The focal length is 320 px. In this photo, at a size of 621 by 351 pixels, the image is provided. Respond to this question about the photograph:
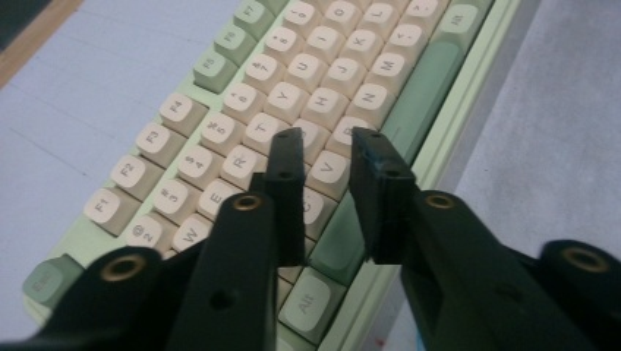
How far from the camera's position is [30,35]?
32.4cm

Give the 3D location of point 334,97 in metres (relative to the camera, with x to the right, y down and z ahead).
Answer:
(0.010, -0.037, 0.144)

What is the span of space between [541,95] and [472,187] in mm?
59

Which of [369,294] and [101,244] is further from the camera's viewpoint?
[101,244]

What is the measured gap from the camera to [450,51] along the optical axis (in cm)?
14.2

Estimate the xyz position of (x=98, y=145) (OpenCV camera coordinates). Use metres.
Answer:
(-0.145, -0.022, 0.213)

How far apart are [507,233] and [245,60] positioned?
5.93 inches

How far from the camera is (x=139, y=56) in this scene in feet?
0.796

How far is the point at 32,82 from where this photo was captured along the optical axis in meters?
0.263

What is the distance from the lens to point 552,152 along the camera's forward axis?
0.459 feet

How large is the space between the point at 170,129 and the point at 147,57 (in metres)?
0.119

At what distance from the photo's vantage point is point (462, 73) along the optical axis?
0.143 meters

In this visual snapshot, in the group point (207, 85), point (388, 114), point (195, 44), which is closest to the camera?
point (388, 114)

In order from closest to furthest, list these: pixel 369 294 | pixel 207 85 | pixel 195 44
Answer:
pixel 369 294, pixel 207 85, pixel 195 44

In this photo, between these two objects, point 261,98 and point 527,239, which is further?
point 261,98

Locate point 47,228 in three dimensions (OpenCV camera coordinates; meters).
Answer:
(-0.164, 0.032, 0.195)

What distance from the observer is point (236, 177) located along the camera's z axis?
0.139 m

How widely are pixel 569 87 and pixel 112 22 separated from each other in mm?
334

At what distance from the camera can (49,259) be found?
0.137 m

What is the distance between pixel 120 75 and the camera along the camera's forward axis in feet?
0.785

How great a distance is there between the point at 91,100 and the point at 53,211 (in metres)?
0.087

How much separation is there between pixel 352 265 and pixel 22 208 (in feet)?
0.739

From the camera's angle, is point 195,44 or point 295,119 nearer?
point 295,119
